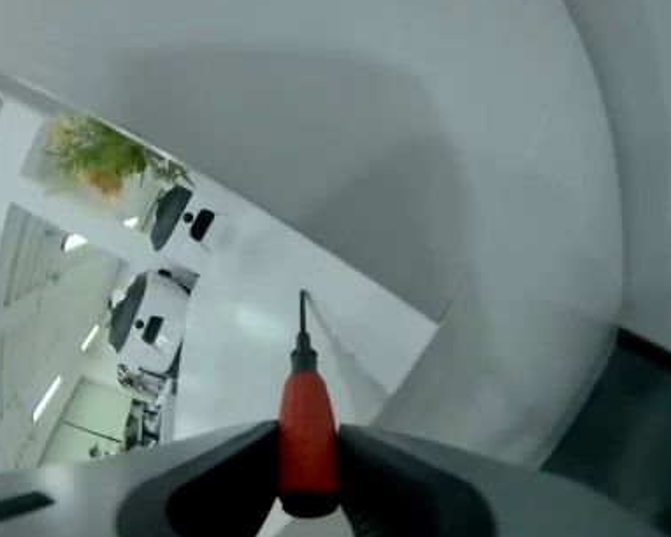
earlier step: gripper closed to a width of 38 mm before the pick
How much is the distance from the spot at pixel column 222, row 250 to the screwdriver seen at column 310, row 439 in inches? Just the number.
30.3

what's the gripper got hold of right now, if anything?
it's holding a screwdriver by its handle.

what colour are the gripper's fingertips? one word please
black

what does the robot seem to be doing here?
moving a hand tool over a white surface

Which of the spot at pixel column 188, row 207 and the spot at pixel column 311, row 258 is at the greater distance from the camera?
spot at pixel column 188, row 207

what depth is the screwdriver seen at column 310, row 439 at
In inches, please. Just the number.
3.5

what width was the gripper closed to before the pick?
38 mm

